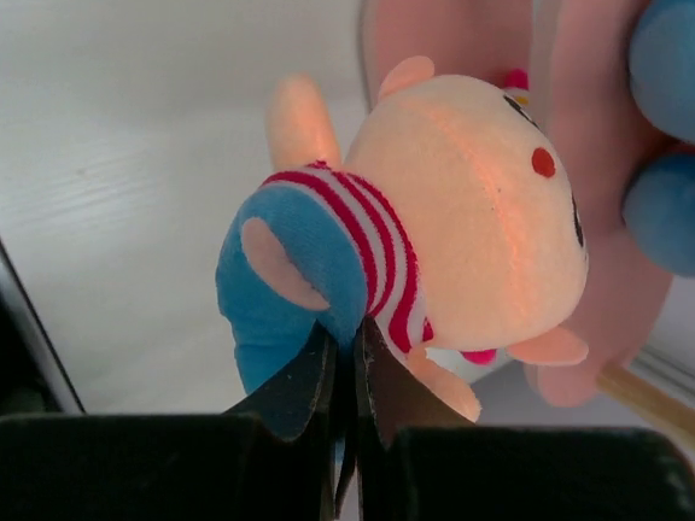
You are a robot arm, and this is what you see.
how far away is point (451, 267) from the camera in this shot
Depth: 156 millimetres.
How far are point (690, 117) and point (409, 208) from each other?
It comes to 184 millimetres.
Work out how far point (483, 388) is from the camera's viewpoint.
It's 704 millimetres away.
